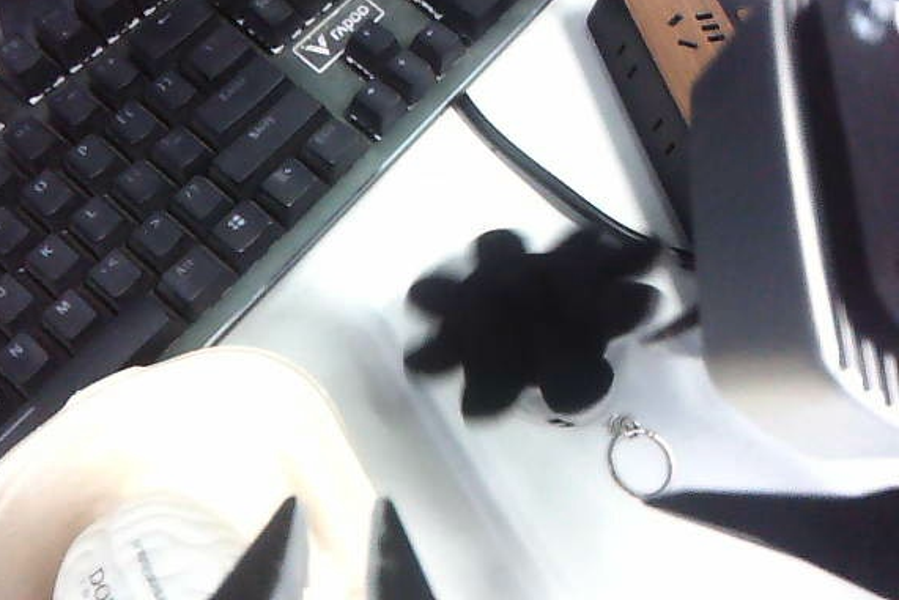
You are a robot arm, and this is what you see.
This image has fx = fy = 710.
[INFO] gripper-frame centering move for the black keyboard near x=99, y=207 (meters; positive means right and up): (-0.100, -0.037)
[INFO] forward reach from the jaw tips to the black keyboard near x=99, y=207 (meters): 0.157
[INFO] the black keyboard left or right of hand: left
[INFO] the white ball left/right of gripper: left
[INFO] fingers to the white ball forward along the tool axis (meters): 0.069
